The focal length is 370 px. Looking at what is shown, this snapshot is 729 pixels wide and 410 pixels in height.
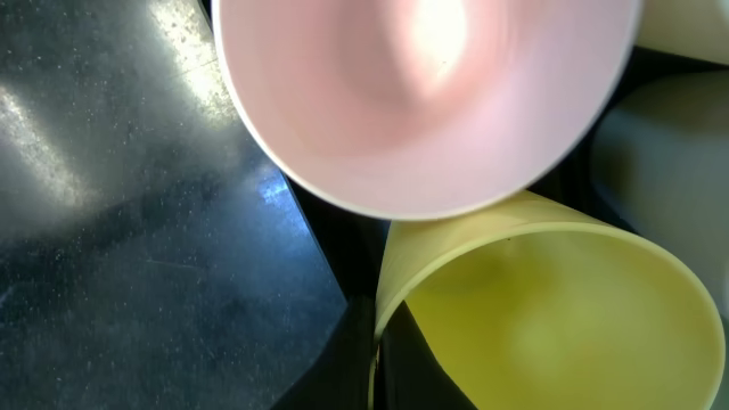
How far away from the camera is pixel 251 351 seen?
205mm

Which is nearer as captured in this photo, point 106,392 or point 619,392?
point 619,392

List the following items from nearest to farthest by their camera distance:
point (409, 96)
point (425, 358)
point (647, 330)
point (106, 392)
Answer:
point (425, 358) < point (647, 330) < point (409, 96) < point (106, 392)

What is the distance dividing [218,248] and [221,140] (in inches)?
2.14

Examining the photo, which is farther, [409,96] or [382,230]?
[382,230]

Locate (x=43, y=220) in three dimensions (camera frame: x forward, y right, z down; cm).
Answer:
(17.5, -15.0, 0.7)

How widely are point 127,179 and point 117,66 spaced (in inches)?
1.94

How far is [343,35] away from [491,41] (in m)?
0.051

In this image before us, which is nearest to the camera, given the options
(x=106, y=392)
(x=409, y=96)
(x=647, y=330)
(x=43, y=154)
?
(x=647, y=330)

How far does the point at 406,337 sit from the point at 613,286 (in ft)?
0.246

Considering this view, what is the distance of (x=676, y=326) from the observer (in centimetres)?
9.5

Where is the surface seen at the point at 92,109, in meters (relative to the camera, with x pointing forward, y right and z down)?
(0.158, -0.114, -0.042)

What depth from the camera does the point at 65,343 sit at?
0.201m

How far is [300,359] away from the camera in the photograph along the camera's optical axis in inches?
8.18

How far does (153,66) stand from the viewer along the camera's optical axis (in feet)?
0.500

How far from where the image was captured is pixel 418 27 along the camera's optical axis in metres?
0.131

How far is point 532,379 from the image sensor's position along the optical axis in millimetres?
123

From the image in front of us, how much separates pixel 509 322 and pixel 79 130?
19.8cm

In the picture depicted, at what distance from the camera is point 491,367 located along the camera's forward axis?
13.0 centimetres

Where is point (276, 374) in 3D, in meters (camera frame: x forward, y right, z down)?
(0.211, -0.046, 0.097)

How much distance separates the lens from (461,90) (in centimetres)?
13.2

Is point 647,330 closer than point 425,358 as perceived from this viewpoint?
No

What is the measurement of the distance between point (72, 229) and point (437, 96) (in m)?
0.180
